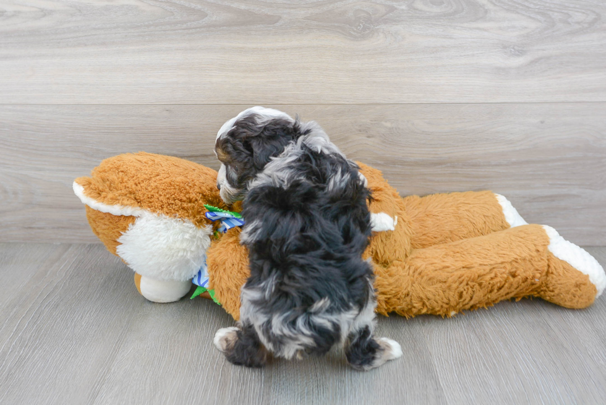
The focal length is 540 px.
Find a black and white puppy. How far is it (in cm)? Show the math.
Location: (299, 244)
Edges: (269, 109), (321, 353)
Span in the image = sqrt((321 - 269)**2 + (353 - 109)**2) = 249 px
Real span ~ 26.0 cm
Depth = focal length * real span / span in the image = 540 * 26.0 / 249 = 56.4 cm
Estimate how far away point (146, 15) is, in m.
0.749
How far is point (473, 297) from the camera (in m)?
0.682
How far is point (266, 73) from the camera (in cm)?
76.6
